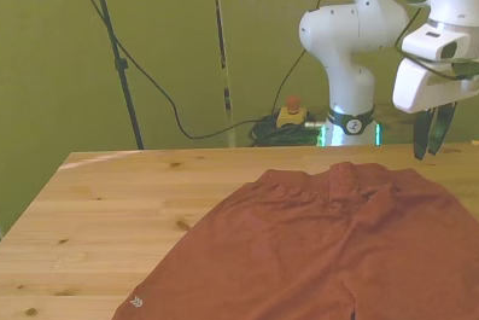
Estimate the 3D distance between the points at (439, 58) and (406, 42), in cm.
5.6
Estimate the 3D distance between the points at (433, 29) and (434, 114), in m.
0.132
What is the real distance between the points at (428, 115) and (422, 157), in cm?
7.9
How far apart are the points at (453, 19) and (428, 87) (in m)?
0.097
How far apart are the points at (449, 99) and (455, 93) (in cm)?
1.5
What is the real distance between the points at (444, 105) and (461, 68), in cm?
7.8
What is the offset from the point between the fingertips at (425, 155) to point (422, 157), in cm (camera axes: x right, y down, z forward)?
-1.0, 0.5, -2.0
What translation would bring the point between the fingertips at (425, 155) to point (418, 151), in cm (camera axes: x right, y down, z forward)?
-1.7, -0.5, -1.7
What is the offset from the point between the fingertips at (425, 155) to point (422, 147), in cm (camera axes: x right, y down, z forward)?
-1.3, -1.0, -2.9
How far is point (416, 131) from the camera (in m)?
0.771
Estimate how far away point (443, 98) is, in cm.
72.9
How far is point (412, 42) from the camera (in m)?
0.673
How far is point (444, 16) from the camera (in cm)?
66.7
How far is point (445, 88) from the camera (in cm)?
72.1
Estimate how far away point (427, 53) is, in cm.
65.3
